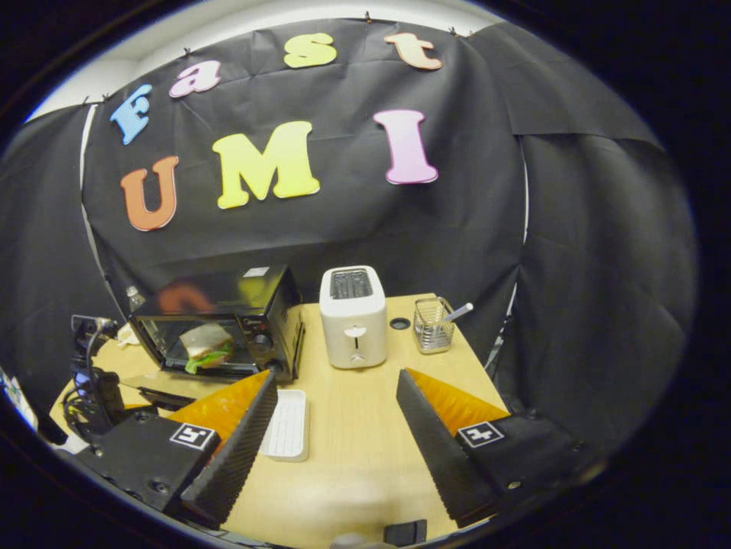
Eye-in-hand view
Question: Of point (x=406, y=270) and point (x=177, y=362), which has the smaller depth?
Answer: Point (x=177, y=362)

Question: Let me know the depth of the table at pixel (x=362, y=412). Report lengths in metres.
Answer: ~0.352 m

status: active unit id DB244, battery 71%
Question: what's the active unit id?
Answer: DB244

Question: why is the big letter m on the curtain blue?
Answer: it's not blue, the m is yellow.

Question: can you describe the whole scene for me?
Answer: two black gripper fingers with orange inner parts reach over a light wood table holding a black toaster oven, a white toaster, a small wire basket and a white tray. there's what looks like a sandwich at the front of the oven. behind it all hangs a black curtain with big colorful letters spelling fast umi.

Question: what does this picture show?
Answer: a fisheye view from a gripper over a light wooden table with a toaster, a small black oven and a few other items, in front of a black curtain with colorful letters.

